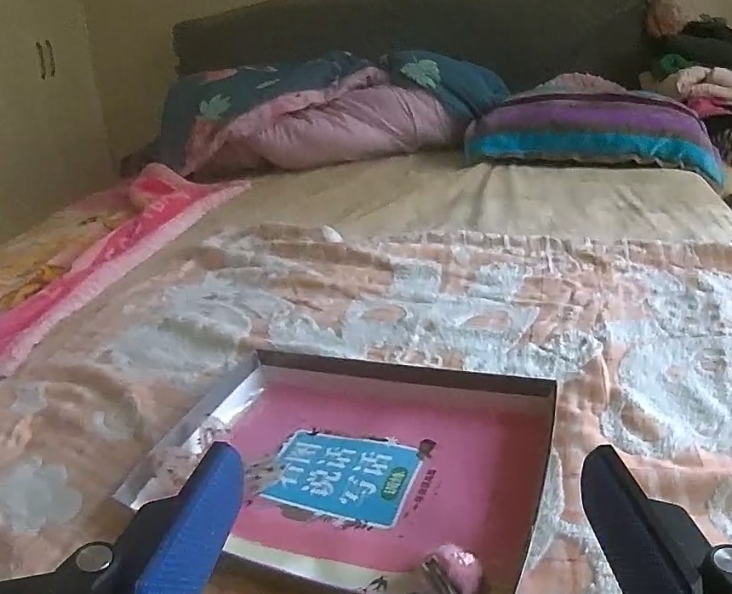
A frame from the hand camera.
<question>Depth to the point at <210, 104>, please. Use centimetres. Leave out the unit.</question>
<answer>138.4</answer>
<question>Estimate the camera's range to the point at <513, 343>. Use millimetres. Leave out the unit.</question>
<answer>532</answer>
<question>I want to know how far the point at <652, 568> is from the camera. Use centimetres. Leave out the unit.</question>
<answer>7.2</answer>
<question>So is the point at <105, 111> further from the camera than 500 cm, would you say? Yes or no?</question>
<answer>No.</answer>
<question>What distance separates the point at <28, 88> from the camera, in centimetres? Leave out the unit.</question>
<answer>215.0</answer>
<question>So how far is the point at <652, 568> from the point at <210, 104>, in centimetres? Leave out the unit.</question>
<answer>152.7</answer>
